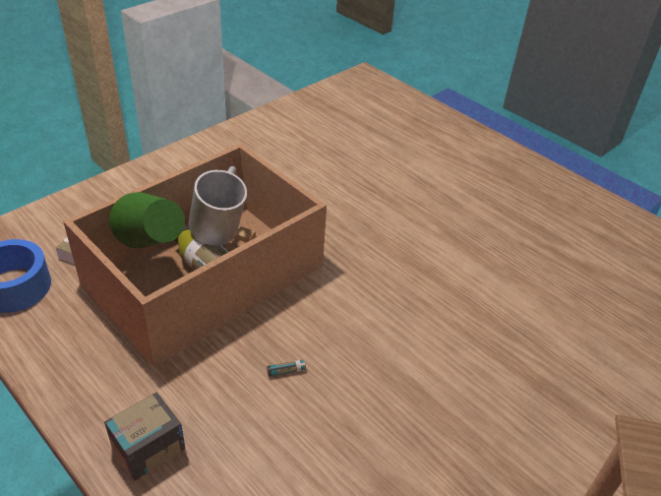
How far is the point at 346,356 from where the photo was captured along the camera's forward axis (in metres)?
0.933

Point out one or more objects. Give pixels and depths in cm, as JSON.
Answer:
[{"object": "battery", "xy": [286, 367], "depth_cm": 89.7}, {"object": "box", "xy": [146, 435], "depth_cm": 76.6}, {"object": "cup", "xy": [146, 219], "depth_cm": 87.4}]

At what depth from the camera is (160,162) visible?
1.234 metres

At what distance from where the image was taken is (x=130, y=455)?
74.8cm

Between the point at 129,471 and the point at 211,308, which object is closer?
the point at 129,471

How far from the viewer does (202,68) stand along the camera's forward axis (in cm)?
231.2

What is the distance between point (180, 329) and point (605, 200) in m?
0.780

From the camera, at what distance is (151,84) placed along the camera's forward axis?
2.202 metres

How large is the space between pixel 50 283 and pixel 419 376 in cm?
54.5

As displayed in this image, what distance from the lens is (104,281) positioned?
90.1 centimetres

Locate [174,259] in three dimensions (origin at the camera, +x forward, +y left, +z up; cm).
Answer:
(104.9, 23.8, -1.7)

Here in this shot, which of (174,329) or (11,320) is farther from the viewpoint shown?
(11,320)

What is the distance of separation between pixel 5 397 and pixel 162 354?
1.244m

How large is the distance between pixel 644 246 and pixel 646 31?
1769 mm

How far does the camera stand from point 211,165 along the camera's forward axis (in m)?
1.052

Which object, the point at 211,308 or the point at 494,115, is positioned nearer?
the point at 211,308

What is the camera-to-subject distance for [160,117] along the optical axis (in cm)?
229.8

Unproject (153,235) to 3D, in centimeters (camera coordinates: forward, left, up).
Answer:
(88.1, 22.7, 1.6)
